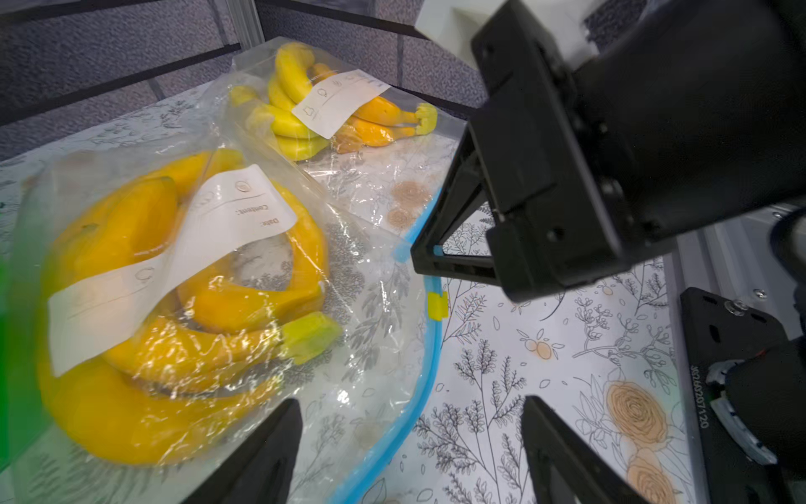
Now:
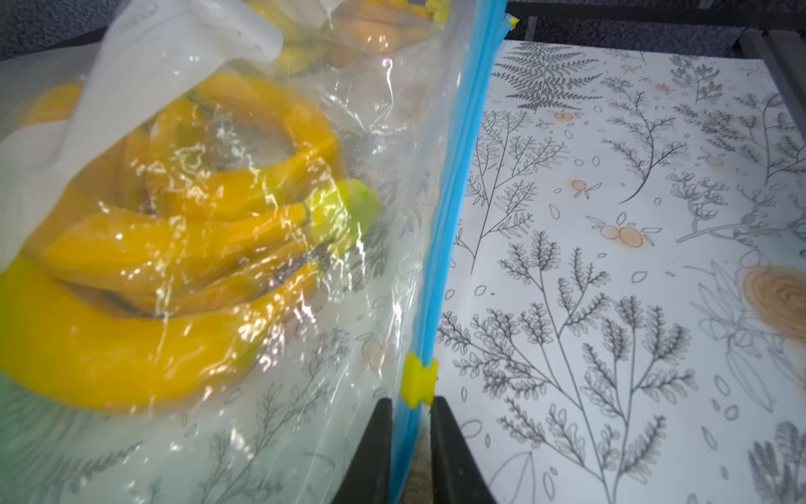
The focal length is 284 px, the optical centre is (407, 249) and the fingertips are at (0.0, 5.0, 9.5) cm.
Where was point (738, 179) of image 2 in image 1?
[619, 308]
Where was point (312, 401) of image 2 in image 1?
[318, 471]
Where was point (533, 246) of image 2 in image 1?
[478, 352]
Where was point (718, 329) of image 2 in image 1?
[586, 427]
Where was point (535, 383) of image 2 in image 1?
[469, 462]
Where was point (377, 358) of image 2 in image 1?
[366, 440]
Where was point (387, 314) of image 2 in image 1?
[375, 403]
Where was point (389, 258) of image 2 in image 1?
[378, 354]
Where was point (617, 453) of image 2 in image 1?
out of view
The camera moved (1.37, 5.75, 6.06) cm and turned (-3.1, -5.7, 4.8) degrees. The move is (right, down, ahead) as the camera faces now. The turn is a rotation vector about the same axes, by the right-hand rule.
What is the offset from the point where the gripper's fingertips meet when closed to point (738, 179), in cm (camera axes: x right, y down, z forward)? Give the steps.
Match in image 1: (619, 308)
Lens distortion: small, but non-square pixels can throw off triangulation
Estimated depth ≈ 16.9 cm
Right of the camera ≈ 19.8 cm
Down from the camera ≈ -3.9 cm
Offset = (right, down, depth) - fingertips = (19.8, -3.9, 16.9) - (0.0, 5.0, 9.5) = (19.8, -8.9, 7.4) cm
Between the fingers? no
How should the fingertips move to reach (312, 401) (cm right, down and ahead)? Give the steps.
Match in image 1: (318, 471)
Lens distortion: small
Corrected for the turn = (318, 471) rotated by (3.1, 5.7, -4.8) degrees = (368, 448)
Parallax in x = 368 - 312 = 56 px
Pixels from centre = 368 - 407 = -39 px
Depth = (focal length · move right - pixels from centre · move ahead) / parallax = (284 · 1.37 - (-39) · 6.06) / 56 = (389.08 - (-236.34)) / 56 = 625.42 / 56 = 11.2 cm
Right of the camera ≈ -3.8 cm
Down from the camera ≈ 5.6 cm
Offset = (right, down, depth) - fingertips = (-3.8, 5.6, 11.2) - (0.0, 5.0, 9.5) = (-3.8, 0.6, 1.7) cm
Between the fingers? maybe
